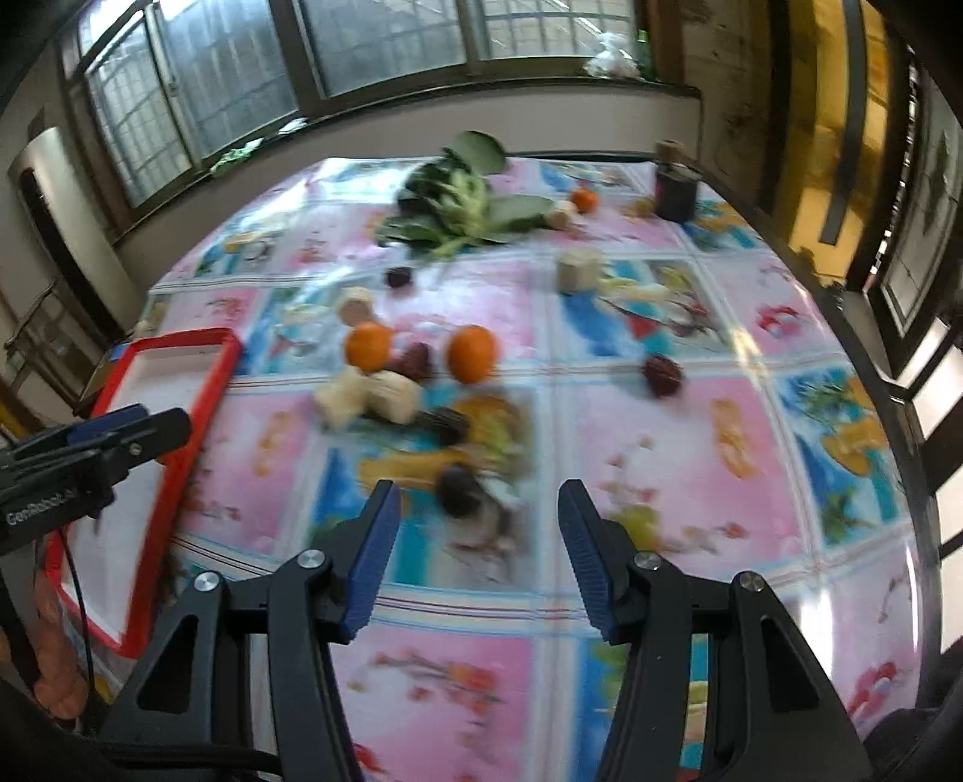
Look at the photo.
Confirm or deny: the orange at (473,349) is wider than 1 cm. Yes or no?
Yes
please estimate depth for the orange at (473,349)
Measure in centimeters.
20.4
